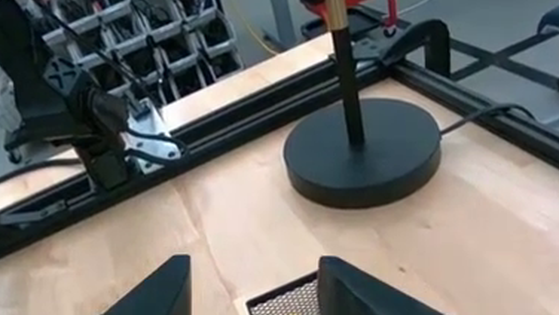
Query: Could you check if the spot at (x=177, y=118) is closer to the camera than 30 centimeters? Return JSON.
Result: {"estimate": false}
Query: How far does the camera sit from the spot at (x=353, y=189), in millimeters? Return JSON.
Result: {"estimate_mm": 451}
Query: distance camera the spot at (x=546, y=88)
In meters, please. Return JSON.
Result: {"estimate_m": 1.938}
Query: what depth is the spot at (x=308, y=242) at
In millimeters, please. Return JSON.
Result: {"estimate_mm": 441}
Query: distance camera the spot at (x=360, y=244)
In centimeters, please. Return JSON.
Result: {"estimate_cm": 42.8}
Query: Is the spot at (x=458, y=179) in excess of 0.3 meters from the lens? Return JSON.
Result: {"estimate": true}
